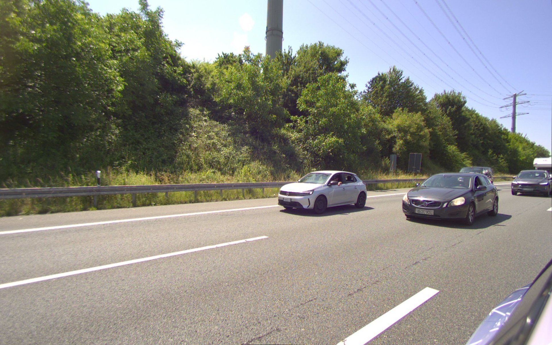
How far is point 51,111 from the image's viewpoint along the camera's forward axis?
43.1 ft

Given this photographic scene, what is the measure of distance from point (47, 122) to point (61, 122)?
26.0 inches

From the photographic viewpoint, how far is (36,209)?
935 cm

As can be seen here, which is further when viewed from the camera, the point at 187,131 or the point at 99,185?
the point at 187,131

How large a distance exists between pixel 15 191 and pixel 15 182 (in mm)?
3583

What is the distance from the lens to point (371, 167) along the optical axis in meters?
30.2

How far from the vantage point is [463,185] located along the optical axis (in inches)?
342

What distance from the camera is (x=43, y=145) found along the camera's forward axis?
14.1 meters

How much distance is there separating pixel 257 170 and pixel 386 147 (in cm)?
2256

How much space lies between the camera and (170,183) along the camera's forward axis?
42.3ft

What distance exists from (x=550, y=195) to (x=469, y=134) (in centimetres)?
4917

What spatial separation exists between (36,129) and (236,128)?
40.4ft

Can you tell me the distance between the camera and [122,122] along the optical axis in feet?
57.5

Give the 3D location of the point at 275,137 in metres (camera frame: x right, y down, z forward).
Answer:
(0.26, -2.77, 25.96)

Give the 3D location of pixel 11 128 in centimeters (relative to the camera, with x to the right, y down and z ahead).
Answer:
(-1280, -190, 1400)

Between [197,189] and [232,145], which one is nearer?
[197,189]

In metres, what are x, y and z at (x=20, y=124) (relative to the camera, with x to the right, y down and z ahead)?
(-12.72, -2.16, 14.43)

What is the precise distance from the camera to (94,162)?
43.6 ft

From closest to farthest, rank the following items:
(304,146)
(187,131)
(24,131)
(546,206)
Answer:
1. (546,206)
2. (24,131)
3. (187,131)
4. (304,146)

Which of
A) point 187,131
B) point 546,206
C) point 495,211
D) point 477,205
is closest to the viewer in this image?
point 477,205

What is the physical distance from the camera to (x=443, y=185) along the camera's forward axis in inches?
348

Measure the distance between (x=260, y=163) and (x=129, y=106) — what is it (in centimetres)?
899

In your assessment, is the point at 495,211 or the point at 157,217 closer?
the point at 157,217
